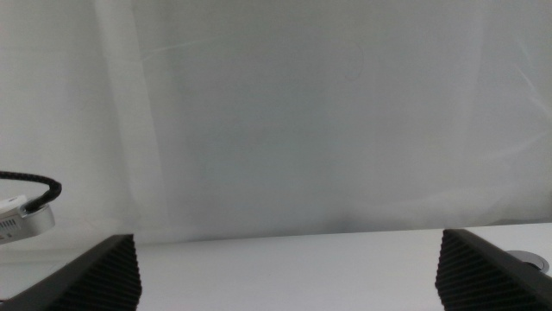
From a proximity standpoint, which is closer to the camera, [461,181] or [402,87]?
[402,87]

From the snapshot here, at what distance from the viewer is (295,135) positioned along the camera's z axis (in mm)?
591

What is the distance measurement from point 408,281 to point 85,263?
0.457 meters

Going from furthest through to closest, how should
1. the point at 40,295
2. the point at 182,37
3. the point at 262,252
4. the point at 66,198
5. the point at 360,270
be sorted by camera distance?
the point at 66,198 → the point at 262,252 → the point at 182,37 → the point at 360,270 → the point at 40,295

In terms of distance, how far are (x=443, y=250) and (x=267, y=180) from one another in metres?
0.504

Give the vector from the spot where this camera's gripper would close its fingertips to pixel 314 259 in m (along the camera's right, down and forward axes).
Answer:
(0.055, 0.112, 0.433)

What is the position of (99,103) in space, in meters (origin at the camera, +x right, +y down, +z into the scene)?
(-0.257, -0.082, 0.589)

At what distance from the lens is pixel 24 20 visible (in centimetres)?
55.5

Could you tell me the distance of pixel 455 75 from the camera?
1.818ft

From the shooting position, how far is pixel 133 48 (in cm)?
56.1

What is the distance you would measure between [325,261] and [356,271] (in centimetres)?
5.0

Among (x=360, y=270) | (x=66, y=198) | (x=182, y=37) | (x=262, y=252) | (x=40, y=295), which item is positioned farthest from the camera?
(x=66, y=198)

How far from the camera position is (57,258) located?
2.122 feet

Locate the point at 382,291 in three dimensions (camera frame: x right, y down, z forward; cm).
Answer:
(13.4, 15.9, 46.7)

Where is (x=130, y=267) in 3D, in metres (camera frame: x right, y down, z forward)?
(-0.041, 0.032, 0.115)

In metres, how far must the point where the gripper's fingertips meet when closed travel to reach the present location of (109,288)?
0.052

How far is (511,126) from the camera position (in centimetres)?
57.5

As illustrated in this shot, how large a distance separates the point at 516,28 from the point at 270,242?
0.464 meters

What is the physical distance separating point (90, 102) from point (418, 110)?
1.602 feet

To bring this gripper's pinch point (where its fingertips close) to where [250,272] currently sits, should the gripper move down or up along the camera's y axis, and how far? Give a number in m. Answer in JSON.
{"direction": "down", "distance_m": 0.127}

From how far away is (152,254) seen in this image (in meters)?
0.628

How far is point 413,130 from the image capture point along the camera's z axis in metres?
0.582

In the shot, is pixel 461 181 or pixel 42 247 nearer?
pixel 461 181

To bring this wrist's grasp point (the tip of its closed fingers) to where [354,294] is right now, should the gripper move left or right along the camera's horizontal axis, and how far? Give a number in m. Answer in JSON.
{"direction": "right", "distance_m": 0.094}

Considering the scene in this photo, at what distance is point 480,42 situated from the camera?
1.769 ft

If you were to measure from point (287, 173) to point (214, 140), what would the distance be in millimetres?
125

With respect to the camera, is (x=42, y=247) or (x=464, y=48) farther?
(x=42, y=247)
